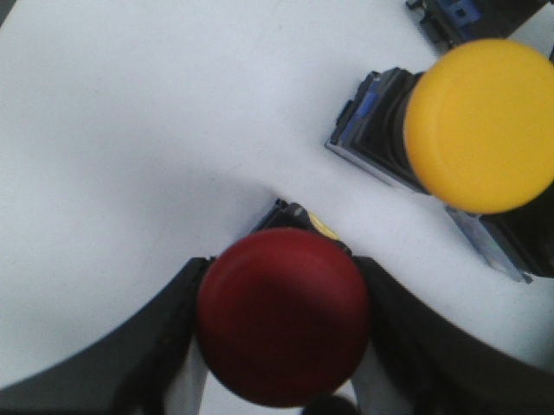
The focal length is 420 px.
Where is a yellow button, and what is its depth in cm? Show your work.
Location: (479, 120)
Opposite edges: (479, 41), (479, 212)
Size in the image = 212 - 41 = 171 px
Physical size ~ 3.7 cm
Distance = focal length * physical size / size in the image = 420 * 3.7 / 171 = 9.1 cm
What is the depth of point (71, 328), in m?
0.160
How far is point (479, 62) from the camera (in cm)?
9.1
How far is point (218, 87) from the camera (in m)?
0.158
